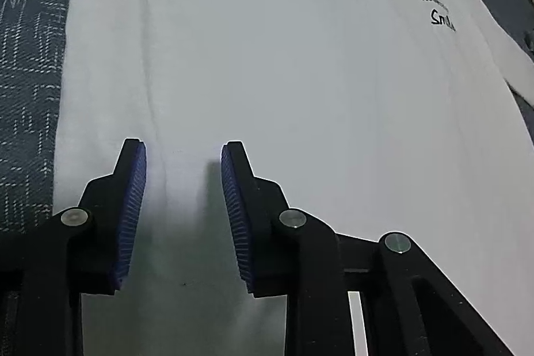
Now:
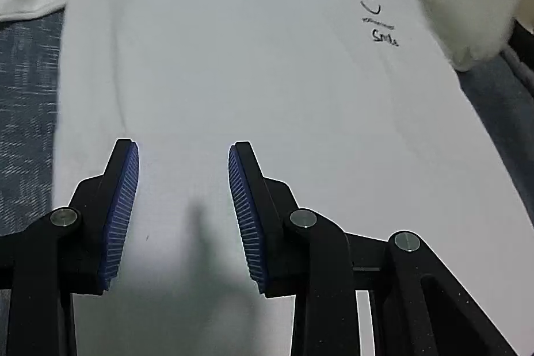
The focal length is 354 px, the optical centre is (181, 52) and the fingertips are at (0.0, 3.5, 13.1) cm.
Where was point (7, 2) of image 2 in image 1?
out of view
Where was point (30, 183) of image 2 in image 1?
[18, 197]
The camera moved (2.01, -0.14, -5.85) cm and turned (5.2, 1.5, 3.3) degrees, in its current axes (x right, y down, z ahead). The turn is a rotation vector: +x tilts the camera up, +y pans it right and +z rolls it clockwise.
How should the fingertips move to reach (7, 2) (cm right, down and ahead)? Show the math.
Same point in image 1: out of view, so can't triangulate
Depth: about 20.4 cm
Right of the camera: about -11.1 cm
Down from the camera: about -3.2 cm
Offset = (right, down, depth) - fingertips = (-11.1, -3.2, 20.4) - (0.0, 3.5, 13.1) = (-11.1, -6.7, 7.3) cm
Would closing now pinch that exact spot? no
